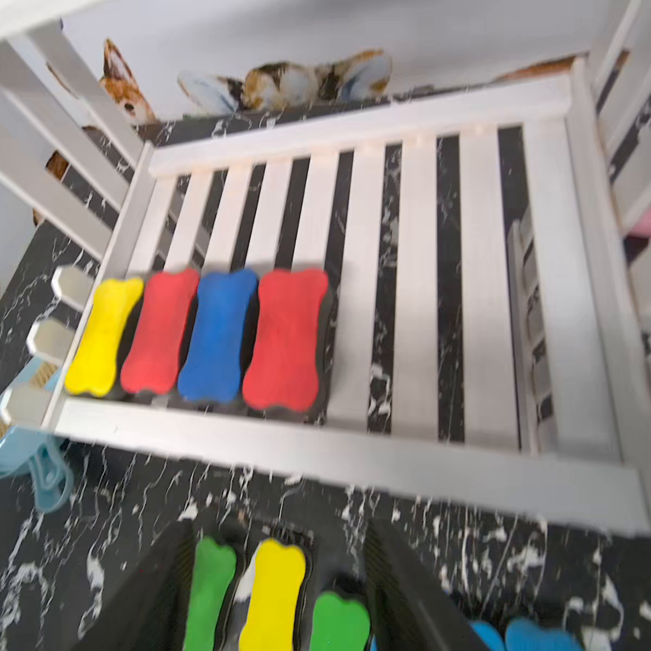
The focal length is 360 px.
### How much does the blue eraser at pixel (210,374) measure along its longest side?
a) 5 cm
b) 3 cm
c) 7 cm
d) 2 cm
c

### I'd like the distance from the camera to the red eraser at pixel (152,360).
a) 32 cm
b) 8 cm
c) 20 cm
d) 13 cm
c

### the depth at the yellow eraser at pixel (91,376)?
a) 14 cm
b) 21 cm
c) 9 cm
b

